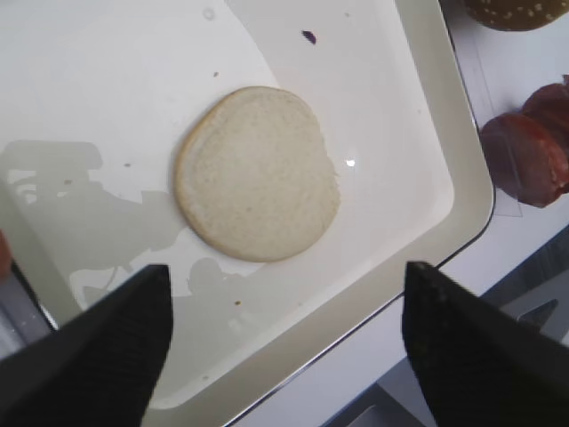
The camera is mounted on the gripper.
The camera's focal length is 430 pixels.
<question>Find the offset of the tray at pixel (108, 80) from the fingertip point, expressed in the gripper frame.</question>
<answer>Left by 8.0 centimeters, up by 4.5 centimeters, forward by 10.2 centimeters.</answer>
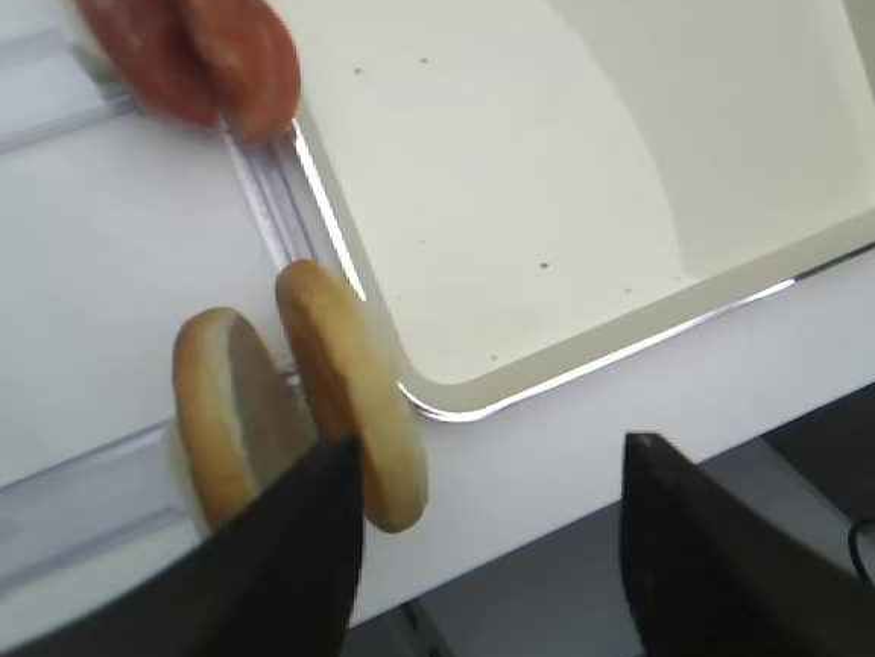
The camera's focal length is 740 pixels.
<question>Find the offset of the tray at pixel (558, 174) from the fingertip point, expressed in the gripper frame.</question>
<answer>Right by 2.9 centimeters, up by 1.4 centimeters, forward by 19.1 centimeters.</answer>
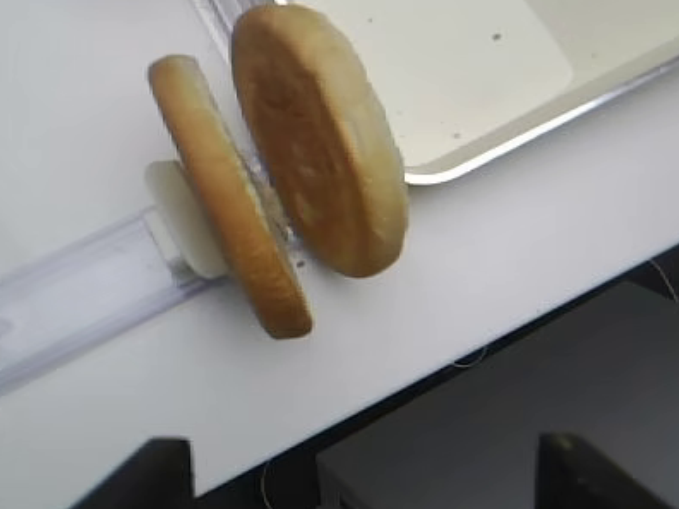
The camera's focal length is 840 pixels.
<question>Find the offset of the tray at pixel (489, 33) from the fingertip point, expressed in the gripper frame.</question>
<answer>Right by 5.1 centimeters, up by 4.8 centimeters, forward by 23.5 centimeters.</answer>
